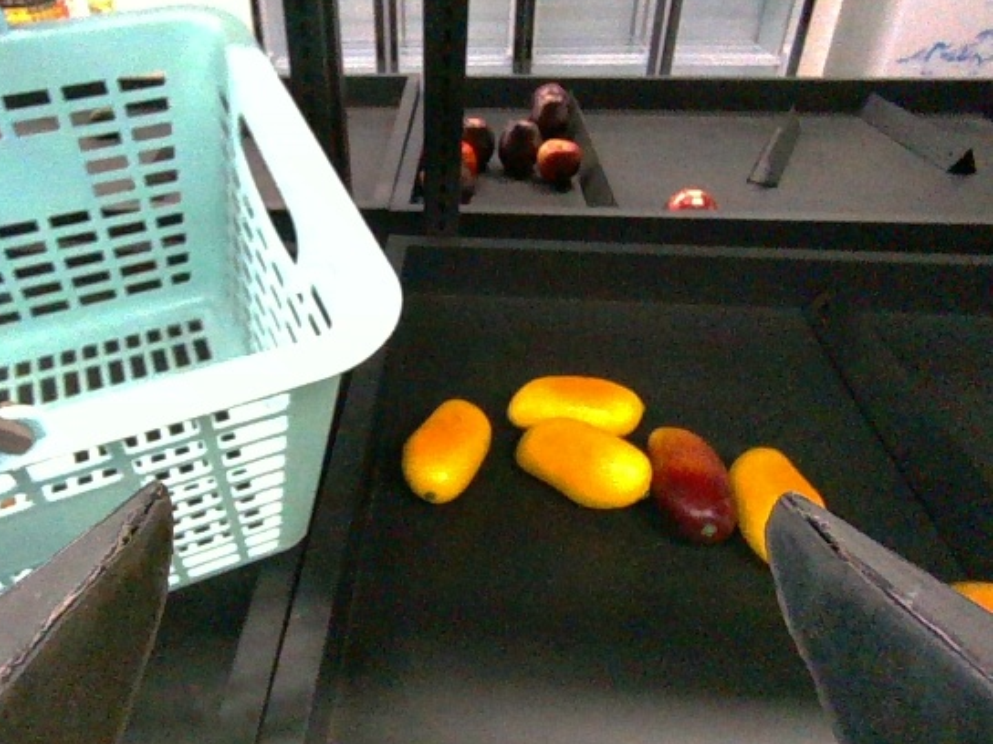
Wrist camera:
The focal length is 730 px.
Horizontally, the basket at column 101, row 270 is offset from the gripper to the left.
The approach-axis offset between the TCP and the basket is 0.349 metres.
